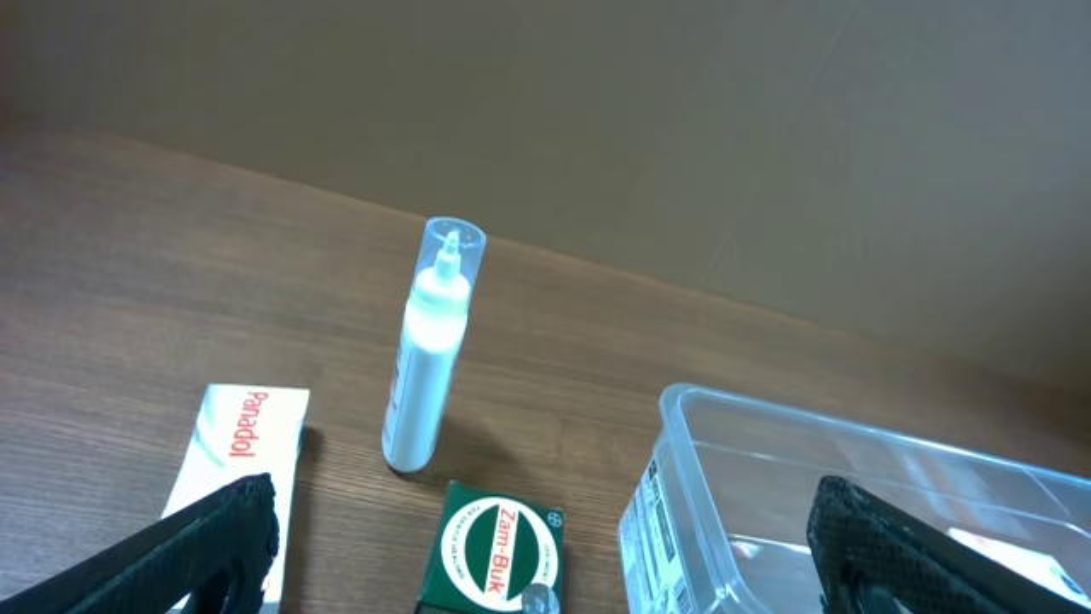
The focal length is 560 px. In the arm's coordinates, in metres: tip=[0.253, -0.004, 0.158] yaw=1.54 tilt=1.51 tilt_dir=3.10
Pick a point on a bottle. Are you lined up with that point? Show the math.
Bottle: pixel (423, 365)
Going straight down, the gripper lands: below the picture
Offset right in the picture ~ -0.033 m
Offset up in the picture ~ 0.151 m
Picture right, in the arm's axes = (cos(yaw), sin(yaw)) = (cos(1.54), sin(1.54)) = (0.031, 1.000)
Picture up, in the arm's axes = (-sin(yaw), cos(yaw)) = (-1.000, 0.031)
Move = offset right * picture right + offset up * picture up = -0.033 * (0.031, 1.000) + 0.151 * (-1.000, 0.031) = (-0.152, -0.028) m
Goal = tip + move = (0.253, -0.004) + (-0.152, -0.028) = (0.101, -0.032) m
Distance to move = sqrt((-0.152)**2 + (-0.028)**2) = 0.155 m
Lined up (within 0.02 m)? 0.155 >= 0.02, so no
